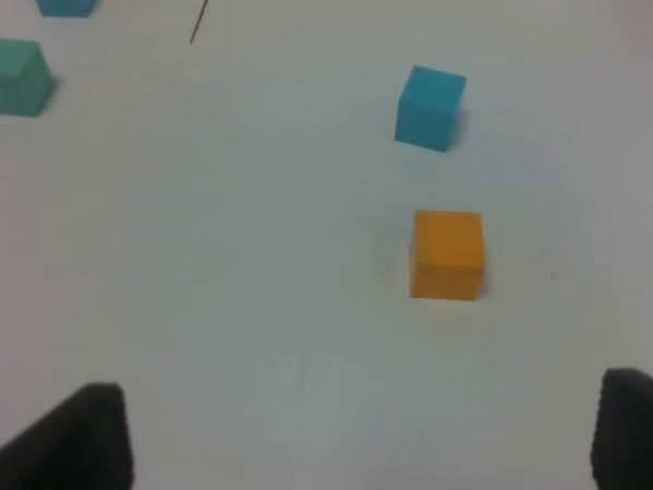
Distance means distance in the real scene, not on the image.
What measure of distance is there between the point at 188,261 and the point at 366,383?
14.3 cm

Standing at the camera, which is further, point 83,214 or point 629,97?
point 629,97

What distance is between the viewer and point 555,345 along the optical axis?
39.9 cm

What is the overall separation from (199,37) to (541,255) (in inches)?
13.57

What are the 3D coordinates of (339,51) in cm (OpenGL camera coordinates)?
(1.1, 16.5, -57.1)

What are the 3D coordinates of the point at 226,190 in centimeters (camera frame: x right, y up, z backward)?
(-7.1, 3.9, -47.4)

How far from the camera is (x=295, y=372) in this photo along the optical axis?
15.24 inches

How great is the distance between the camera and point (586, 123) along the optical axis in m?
0.519

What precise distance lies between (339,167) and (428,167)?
2.59 inches

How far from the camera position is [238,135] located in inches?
20.01

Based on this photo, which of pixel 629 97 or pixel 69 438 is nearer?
pixel 69 438

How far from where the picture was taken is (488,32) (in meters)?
0.590

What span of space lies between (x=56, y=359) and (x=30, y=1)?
380 millimetres

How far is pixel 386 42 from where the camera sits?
1.905 ft

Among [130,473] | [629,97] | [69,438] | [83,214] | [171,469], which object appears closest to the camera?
[69,438]

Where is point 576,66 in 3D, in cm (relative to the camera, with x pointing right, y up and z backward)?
(21.0, 15.1, -56.2)

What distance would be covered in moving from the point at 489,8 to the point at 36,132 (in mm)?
404

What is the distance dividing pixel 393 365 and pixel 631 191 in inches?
8.84

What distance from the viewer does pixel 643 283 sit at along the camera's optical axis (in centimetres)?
42.6

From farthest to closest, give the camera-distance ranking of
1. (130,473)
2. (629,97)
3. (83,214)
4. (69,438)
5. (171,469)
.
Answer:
(629,97) → (83,214) → (171,469) → (130,473) → (69,438)

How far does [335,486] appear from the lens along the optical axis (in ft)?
1.139

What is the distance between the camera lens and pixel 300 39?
58.1 cm

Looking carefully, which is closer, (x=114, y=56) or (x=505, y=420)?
(x=505, y=420)
